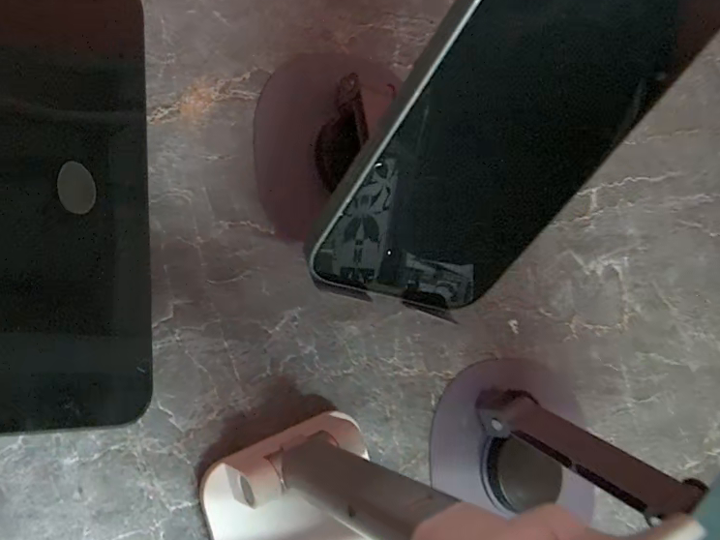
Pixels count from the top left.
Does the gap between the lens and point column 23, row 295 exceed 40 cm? no
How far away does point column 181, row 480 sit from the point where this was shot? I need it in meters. 0.224 m
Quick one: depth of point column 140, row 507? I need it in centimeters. 21.5 cm
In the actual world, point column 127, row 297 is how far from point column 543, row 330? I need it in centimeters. 19.0 cm
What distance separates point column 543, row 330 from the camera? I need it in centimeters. 32.9 cm
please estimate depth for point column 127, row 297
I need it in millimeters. 213 mm
